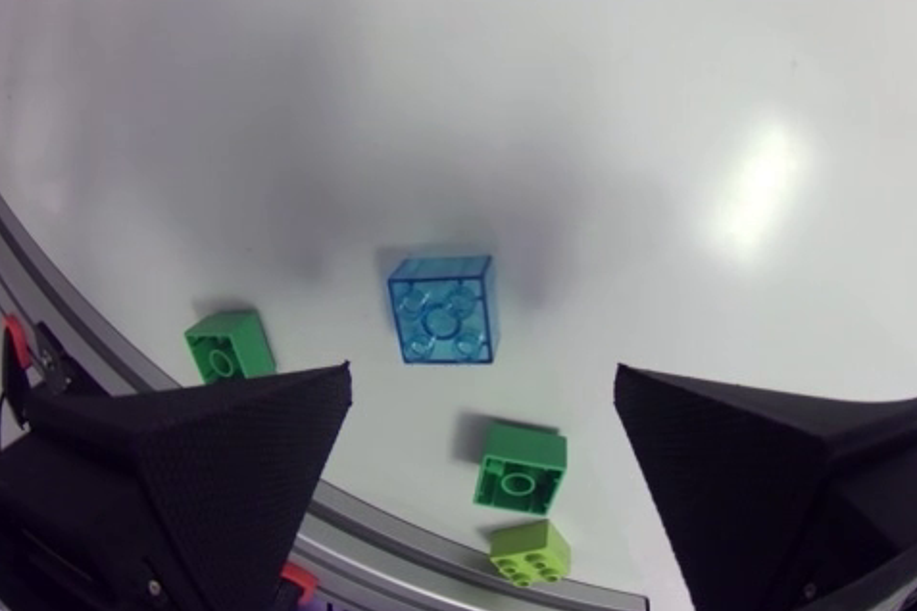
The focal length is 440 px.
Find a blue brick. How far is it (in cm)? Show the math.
Pixel: (448, 310)
Opposite edges: (391, 311), (489, 309)
Apparent size = √((489 − 391)² + (311 − 309)²) = 98 px
Actual size ≈ 3.2 cm
Depth = focal length × actual size / apparent size = 440 × 3.2 / 98 = 14.4 cm
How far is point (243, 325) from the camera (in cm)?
15.8
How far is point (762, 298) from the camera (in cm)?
14.0
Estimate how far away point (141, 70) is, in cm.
14.0
